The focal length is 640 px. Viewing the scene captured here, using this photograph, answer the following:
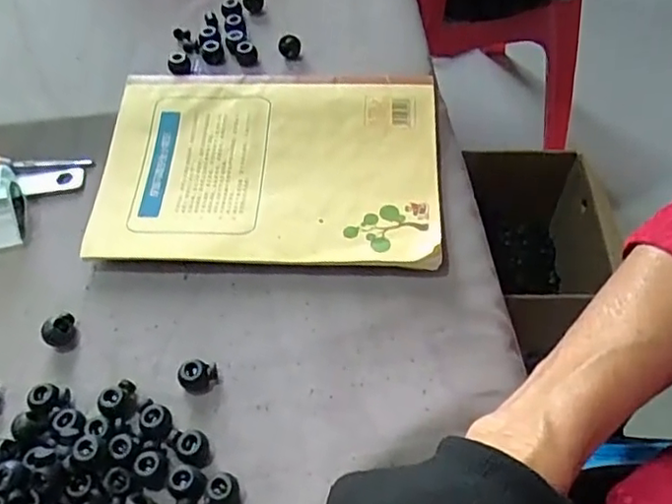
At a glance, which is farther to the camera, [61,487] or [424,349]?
[424,349]

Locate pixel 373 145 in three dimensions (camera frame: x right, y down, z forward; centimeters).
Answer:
(2.4, -6.8, 40.3)

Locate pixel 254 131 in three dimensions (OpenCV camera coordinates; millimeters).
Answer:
(-52, -77, 407)

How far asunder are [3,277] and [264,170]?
0.546ft

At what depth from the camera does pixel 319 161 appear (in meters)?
0.399

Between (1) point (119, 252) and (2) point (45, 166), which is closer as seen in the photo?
(1) point (119, 252)

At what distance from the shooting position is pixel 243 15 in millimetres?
482

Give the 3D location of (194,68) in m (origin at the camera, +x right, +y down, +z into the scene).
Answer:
(-0.100, -0.130, 0.452)

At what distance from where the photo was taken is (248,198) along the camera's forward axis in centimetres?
38.4

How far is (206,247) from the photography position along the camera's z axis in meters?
0.365

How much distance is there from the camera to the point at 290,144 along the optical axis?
0.405 meters

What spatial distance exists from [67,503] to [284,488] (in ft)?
0.324

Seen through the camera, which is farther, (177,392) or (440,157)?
(440,157)

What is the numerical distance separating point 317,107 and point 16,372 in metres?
0.236

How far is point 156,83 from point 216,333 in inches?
7.58

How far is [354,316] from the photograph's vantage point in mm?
349

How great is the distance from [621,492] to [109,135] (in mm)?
395

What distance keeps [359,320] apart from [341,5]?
0.261 m

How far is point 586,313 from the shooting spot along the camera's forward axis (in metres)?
0.316

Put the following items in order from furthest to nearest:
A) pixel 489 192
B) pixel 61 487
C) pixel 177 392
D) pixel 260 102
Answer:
pixel 489 192, pixel 260 102, pixel 177 392, pixel 61 487

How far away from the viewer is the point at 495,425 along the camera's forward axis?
0.273 m

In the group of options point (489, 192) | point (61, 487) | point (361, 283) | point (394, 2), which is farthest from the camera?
point (489, 192)

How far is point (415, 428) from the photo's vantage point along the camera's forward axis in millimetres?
304
